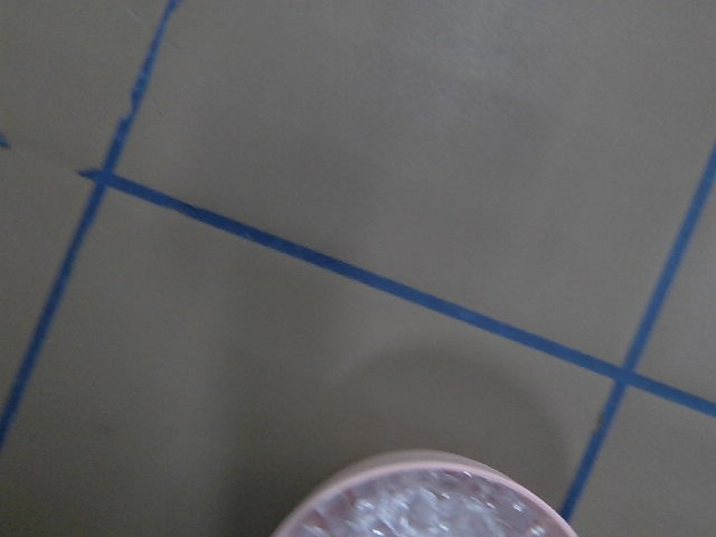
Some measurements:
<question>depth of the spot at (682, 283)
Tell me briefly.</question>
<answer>The camera is separated from the spot at (682, 283) by 371 mm.</answer>
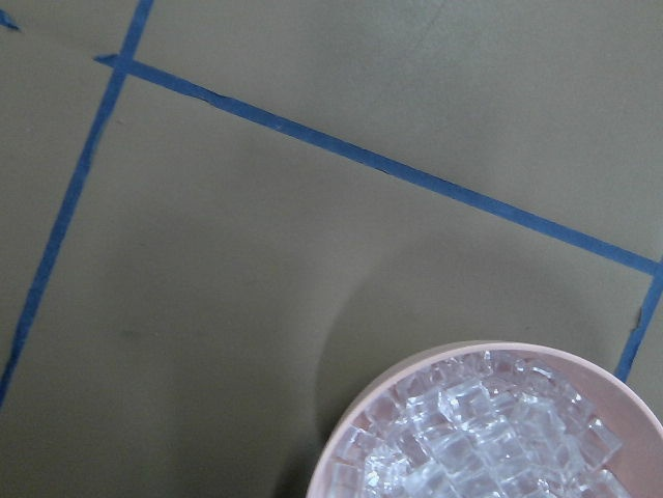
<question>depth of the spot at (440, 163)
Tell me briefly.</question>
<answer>The camera is separated from the spot at (440, 163) by 333 mm.</answer>
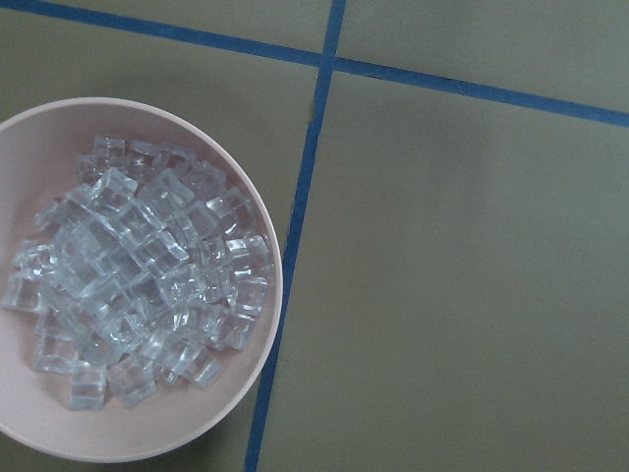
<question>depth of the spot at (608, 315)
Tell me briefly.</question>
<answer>The camera is separated from the spot at (608, 315) by 346 mm.</answer>
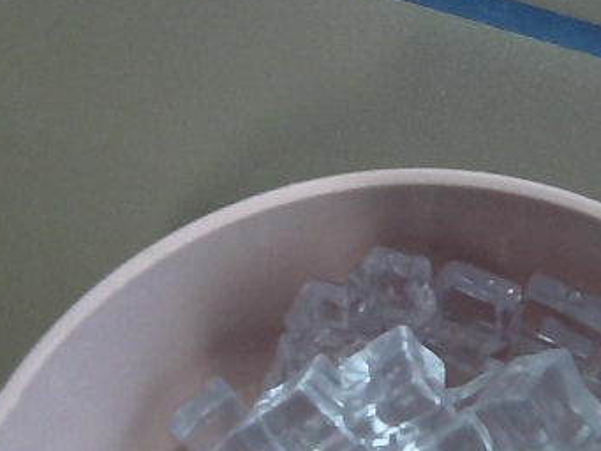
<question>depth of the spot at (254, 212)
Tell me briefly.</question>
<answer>The camera is separated from the spot at (254, 212) by 169 mm.</answer>
